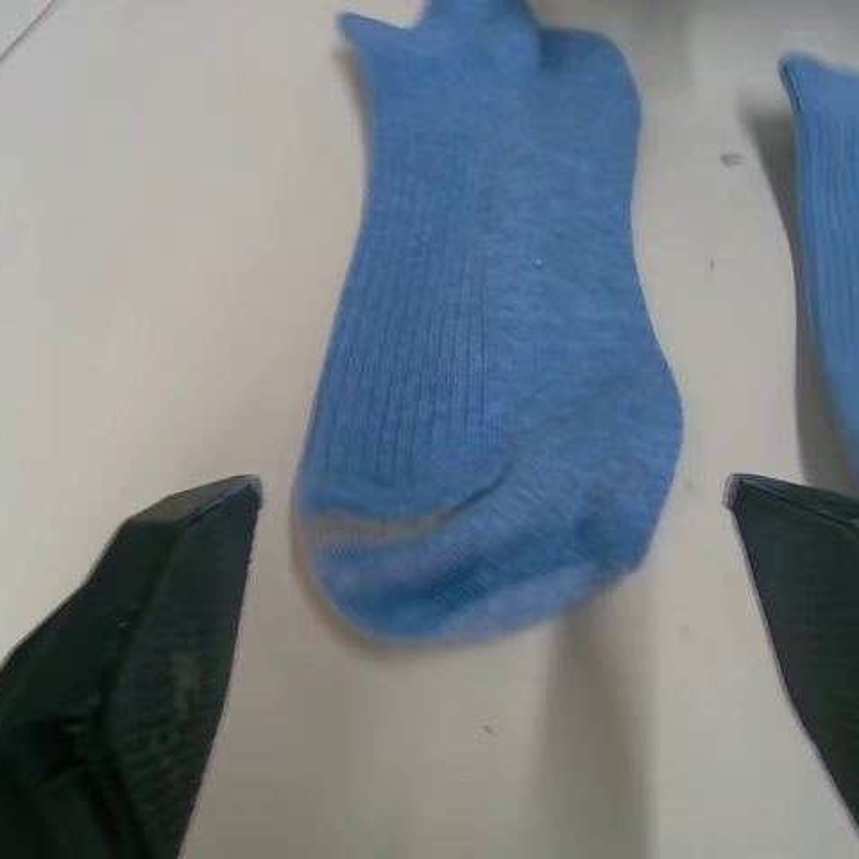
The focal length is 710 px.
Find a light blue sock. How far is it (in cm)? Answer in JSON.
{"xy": [496, 437], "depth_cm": 14.6}
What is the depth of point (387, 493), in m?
0.14
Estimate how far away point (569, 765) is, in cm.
12.8
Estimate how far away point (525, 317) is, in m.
0.17
